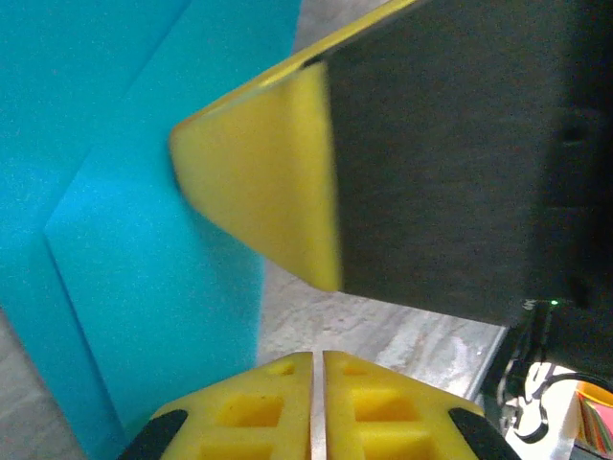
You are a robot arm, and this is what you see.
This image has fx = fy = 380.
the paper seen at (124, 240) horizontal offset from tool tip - left 38mm
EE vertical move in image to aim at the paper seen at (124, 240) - up
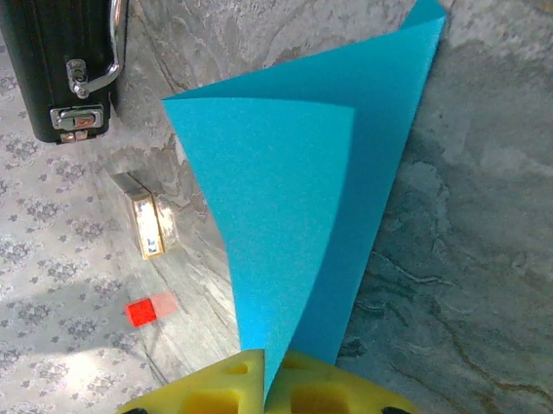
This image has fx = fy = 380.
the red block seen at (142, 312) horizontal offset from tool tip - left 154mm
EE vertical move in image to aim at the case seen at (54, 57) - up
